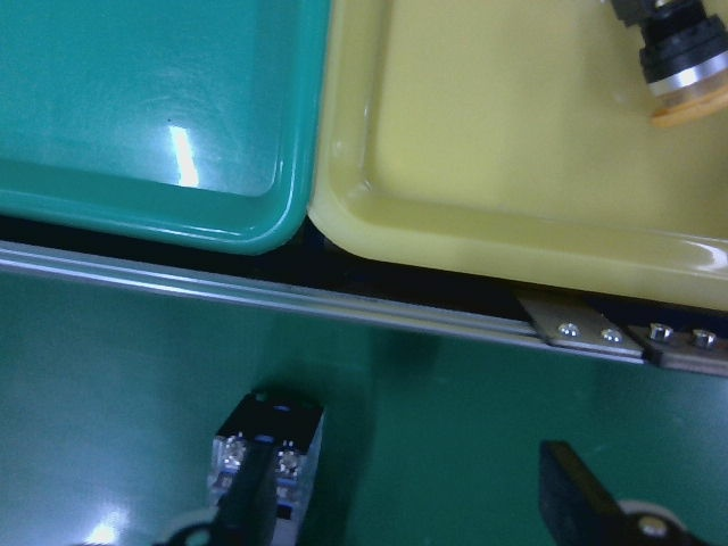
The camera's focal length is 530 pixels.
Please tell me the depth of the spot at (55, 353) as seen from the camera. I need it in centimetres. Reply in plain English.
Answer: The distance from the camera to the spot at (55, 353) is 26.0 centimeters.
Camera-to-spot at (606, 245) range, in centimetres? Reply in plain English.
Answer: The spot at (606, 245) appears at a camera distance of 21.8 centimeters.
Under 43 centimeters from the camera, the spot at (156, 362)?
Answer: yes
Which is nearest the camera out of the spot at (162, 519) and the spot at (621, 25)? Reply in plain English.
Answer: The nearer to the camera, of the spot at (162, 519) and the spot at (621, 25), is the spot at (621, 25).
